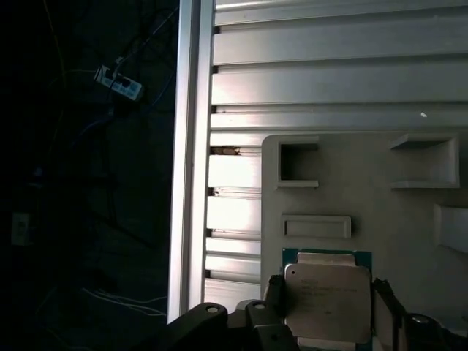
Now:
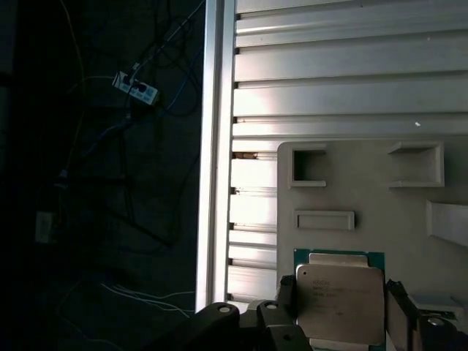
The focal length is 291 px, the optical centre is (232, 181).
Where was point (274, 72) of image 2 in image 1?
[259, 55]
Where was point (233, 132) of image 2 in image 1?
[211, 124]
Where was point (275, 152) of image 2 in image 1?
[259, 147]
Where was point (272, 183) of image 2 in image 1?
[256, 182]
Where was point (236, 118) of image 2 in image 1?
[215, 108]
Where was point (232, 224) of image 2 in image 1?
[210, 231]
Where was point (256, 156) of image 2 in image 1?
[238, 152]
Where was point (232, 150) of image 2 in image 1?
[210, 144]
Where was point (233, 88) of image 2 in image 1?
[212, 72]
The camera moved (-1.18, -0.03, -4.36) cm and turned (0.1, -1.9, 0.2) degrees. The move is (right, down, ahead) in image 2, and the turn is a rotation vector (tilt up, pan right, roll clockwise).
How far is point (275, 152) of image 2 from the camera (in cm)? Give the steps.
Match in image 1: (259, 147)
Lens distortion: small
Corrected for the turn = (259, 147) rotated by (-0.1, 1.9, -0.2) degrees = (269, 147)
Parallax in x = 269 - 275 = -6 px, too small to triangulate
Estimated depth ≈ 30.8 cm
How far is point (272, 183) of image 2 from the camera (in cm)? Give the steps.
Match in image 1: (256, 182)
Lens distortion: small
Corrected for the turn = (256, 182) rotated by (-0.1, 1.9, -0.2) degrees = (266, 182)
Parallax in x = 266 - 272 = -6 px, too small to triangulate
Estimated depth ≈ 30.5 cm
